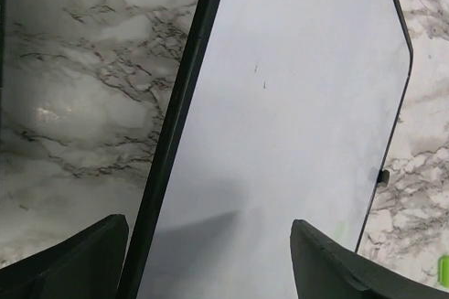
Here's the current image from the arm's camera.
Input: Is the green-capped marker @ (446, 261) inside 73 cm of the manipulator's finger tips?
Output: Yes
